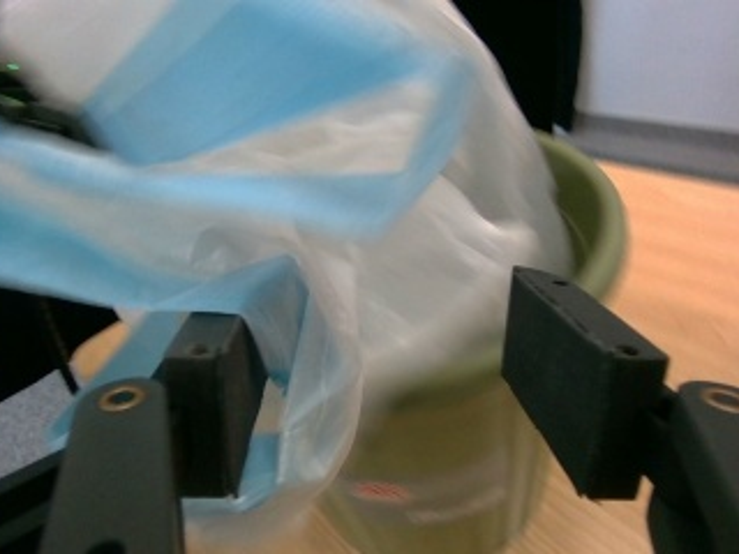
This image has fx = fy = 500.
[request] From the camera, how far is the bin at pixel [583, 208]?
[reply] Looks like 9.4 in.
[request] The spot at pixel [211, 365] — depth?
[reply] Around 2.8 in.
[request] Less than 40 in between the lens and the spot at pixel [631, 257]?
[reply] Yes
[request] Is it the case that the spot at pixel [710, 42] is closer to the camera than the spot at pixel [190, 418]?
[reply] No
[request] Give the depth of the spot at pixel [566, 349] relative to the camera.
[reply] Somewhere near 3.3 in.
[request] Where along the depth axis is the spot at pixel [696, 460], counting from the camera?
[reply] The spot at pixel [696, 460] sits about 2.4 in away.
